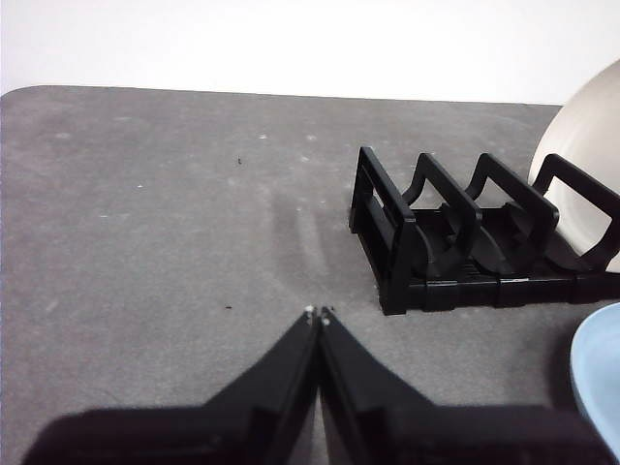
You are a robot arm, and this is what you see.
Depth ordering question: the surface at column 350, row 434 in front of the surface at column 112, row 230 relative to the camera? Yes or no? yes
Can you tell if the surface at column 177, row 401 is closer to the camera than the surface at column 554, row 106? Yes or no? yes
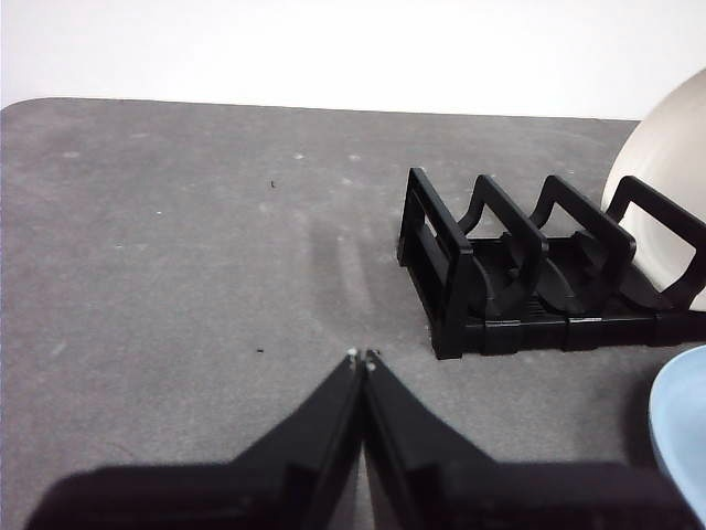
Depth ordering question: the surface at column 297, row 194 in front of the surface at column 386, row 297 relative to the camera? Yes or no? no
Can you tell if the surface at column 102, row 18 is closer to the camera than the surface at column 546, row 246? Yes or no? no
